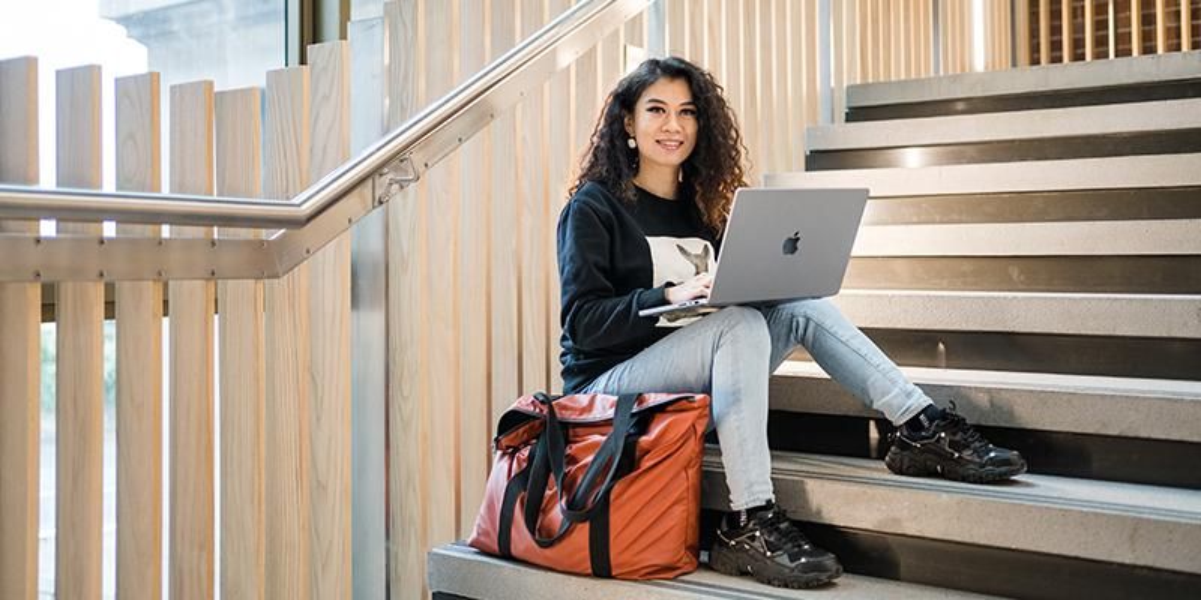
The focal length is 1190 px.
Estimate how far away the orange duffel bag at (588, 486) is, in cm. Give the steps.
Edges: (484, 490), (700, 490)
True span ≈ 33.3 cm
Span in pixels = 700 - 484 = 216 px
Distance = focal length · true span / span in pixels = 1190 · 33.3 / 216 = 183.5 cm
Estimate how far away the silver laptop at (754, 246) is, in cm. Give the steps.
Edges: (639, 315), (868, 190)
True span ≈ 41.3 cm
Span in pixels = √((868 - 639)² + (315 - 190)²) = 261 px
Distance = focal length · true span / span in pixels = 1190 · 41.3 / 261 = 188.3 cm
